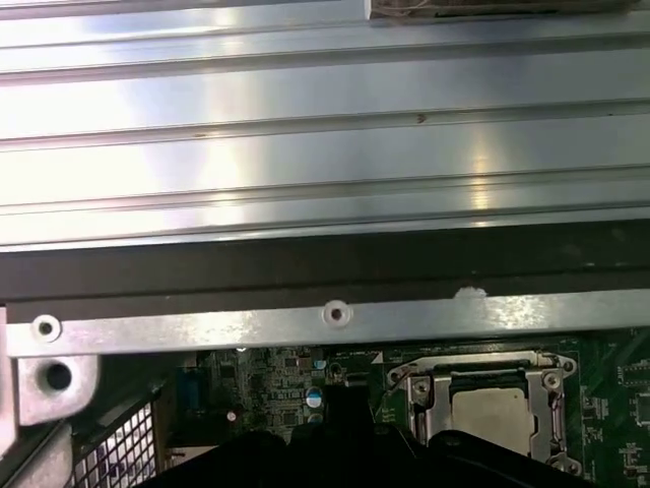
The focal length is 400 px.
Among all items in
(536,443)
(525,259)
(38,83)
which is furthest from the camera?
(38,83)

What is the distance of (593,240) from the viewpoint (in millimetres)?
68

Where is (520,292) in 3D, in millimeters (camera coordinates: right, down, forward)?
(34, 7, 68)

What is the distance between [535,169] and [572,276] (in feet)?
0.686

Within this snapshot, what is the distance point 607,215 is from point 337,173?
6.86 inches

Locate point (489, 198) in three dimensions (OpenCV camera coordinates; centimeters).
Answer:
(10.3, -3.1, 24.9)

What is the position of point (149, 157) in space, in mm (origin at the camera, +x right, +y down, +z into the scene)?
(-105, -56, 244)

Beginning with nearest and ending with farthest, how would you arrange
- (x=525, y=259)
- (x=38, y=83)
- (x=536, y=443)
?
1. (x=525, y=259)
2. (x=536, y=443)
3. (x=38, y=83)

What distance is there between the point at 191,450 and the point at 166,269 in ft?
0.508

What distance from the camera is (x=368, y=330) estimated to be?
69mm

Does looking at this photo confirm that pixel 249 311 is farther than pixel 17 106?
No

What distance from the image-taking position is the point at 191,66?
0.239 metres

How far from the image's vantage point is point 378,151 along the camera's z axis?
0.247m

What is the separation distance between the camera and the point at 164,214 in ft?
0.813

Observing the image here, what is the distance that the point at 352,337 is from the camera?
69mm

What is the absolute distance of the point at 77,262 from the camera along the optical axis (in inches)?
2.68

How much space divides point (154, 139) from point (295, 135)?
8.4cm

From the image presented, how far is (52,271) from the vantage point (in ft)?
0.223

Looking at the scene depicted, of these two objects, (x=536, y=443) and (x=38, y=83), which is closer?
(x=536, y=443)

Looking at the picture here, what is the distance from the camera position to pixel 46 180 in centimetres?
24.5

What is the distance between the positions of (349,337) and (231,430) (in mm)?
174

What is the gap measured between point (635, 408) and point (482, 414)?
8.6 cm
